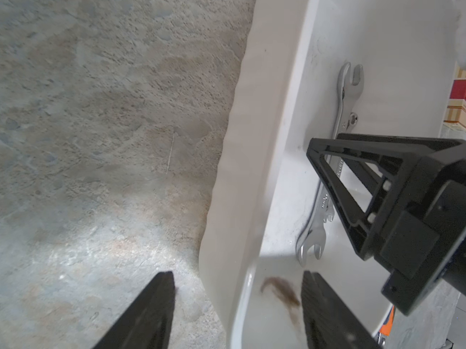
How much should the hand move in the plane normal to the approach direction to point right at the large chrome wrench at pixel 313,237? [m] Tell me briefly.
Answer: Move 0.063 metres to the right and 0.077 metres down.
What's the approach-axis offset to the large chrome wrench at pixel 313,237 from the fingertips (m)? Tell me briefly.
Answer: Around 0.091 metres forward.
